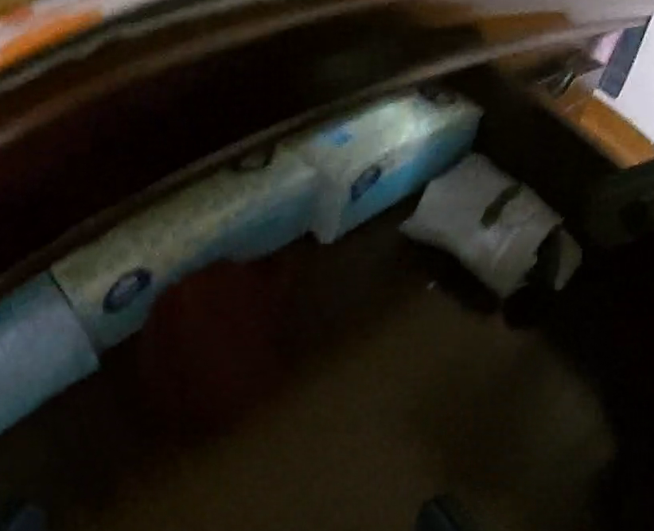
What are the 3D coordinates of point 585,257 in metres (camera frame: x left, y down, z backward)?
(-0.164, -0.013, -0.279)

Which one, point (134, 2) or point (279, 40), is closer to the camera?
point (134, 2)

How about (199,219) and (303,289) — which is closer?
(199,219)

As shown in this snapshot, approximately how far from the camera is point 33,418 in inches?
7.13

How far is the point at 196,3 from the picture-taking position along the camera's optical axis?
0.108 meters

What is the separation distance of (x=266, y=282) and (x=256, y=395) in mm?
60

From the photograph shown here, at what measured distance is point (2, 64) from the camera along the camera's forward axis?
81mm

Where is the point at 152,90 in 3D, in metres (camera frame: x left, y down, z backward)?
(0.039, -0.043, -0.105)

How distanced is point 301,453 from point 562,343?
0.162 meters

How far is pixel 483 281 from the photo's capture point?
0.263 metres

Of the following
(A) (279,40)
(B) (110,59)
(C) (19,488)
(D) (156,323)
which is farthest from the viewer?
(D) (156,323)

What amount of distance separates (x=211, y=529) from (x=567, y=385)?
0.638 feet

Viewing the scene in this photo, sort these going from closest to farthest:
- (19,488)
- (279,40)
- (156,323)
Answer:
(279,40) < (19,488) < (156,323)

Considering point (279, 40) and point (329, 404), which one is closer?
point (279, 40)

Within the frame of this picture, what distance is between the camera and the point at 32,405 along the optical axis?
18.0cm

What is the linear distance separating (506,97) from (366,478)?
0.227 meters

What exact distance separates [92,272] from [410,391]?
0.149 metres

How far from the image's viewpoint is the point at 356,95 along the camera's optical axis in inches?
7.07

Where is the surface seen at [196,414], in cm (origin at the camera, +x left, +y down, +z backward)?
(5.5, 6.4, -19.6)

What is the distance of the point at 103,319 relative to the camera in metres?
0.189

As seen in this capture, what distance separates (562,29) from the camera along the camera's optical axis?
27.6 cm

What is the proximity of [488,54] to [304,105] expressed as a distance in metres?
0.132

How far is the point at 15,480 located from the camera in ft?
0.530
